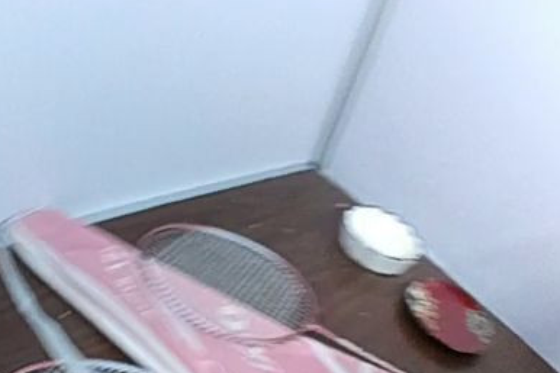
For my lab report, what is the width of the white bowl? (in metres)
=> 0.142 meters
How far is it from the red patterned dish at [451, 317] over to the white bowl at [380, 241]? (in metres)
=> 0.177 meters
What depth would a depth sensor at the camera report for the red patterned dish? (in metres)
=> 0.712 meters
